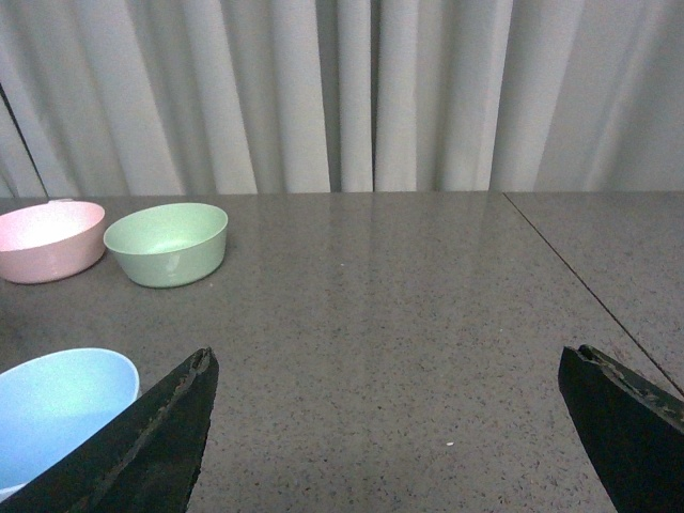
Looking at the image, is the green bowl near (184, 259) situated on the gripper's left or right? left
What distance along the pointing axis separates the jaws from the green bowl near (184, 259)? 10.2 inches
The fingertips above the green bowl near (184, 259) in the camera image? no
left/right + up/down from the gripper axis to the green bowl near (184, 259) left by 6.0 inches; down by 4.8 inches
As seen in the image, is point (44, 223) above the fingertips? yes
